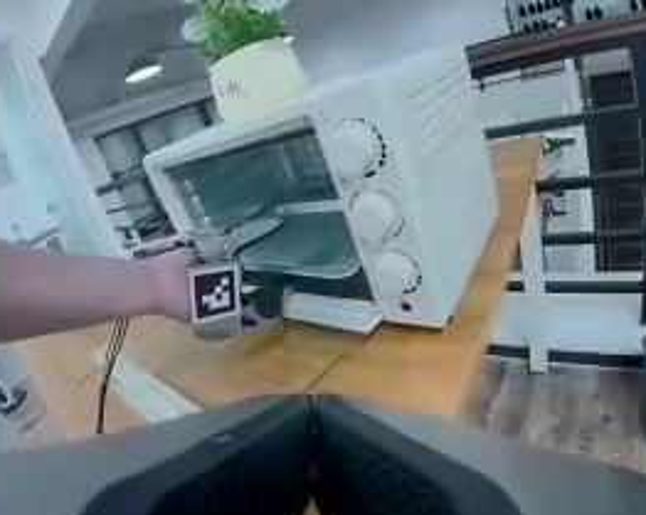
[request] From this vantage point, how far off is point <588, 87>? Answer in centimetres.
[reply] approx. 358.4 centimetres
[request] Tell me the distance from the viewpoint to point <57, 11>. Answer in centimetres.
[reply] approx. 188.2 centimetres
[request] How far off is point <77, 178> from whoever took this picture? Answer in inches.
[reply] approx. 104.6 inches
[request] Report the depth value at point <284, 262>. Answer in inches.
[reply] approx. 19.4 inches
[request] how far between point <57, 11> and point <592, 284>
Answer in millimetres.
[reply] approx. 3347 millimetres
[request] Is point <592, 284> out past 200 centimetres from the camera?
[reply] no
